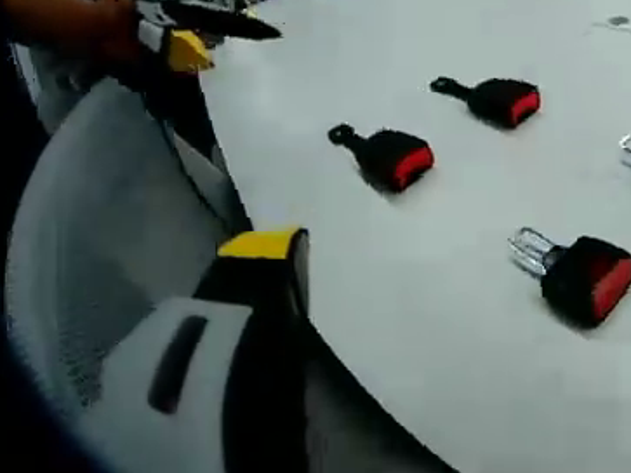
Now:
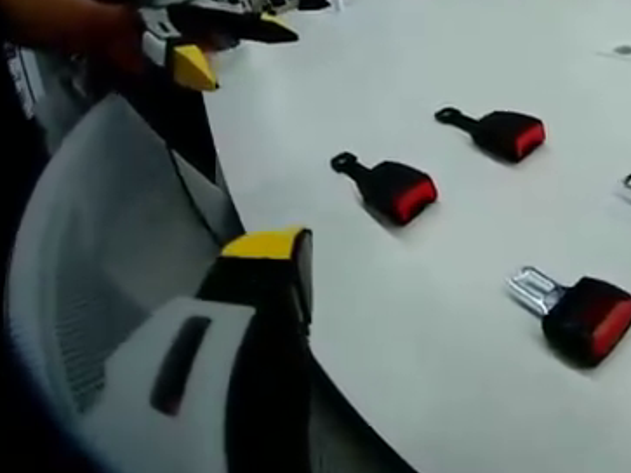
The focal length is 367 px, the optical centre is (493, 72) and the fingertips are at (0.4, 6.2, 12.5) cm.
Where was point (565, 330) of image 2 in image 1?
[562, 291]
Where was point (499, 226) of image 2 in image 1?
[495, 191]
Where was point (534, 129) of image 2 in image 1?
[529, 96]
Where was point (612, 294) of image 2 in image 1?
[611, 253]
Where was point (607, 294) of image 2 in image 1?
[606, 254]
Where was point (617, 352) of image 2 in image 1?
[618, 311]
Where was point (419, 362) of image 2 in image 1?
[413, 323]
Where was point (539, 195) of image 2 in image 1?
[534, 159]
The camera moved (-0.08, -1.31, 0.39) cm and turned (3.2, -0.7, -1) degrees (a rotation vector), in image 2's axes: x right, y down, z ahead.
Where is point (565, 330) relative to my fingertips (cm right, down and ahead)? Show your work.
Same point in image 1: (562, 291)
Lens distortion: too large to triangulate
Depth by eye ≈ 17.4 cm
Right of the camera ≈ 4.2 cm
Down from the camera ≈ 15.2 cm
Offset = (right, down, depth) - fingertips = (4.2, 15.2, 17.4) - (0.4, 6.2, 12.5) = (3.8, 9.0, 4.9) cm
Is that point where the fingertips would close? no
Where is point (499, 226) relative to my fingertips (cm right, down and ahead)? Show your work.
Same point in image 1: (495, 191)
Lens distortion: too large to triangulate
Depth by eye ≈ 29.2 cm
Right of the camera ≈ 0.5 cm
Down from the camera ≈ 13.1 cm
Offset = (right, down, depth) - fingertips = (0.5, 13.1, 29.2) - (0.4, 6.2, 12.5) = (0.1, 6.9, 16.7) cm
Is that point where the fingertips would close? no
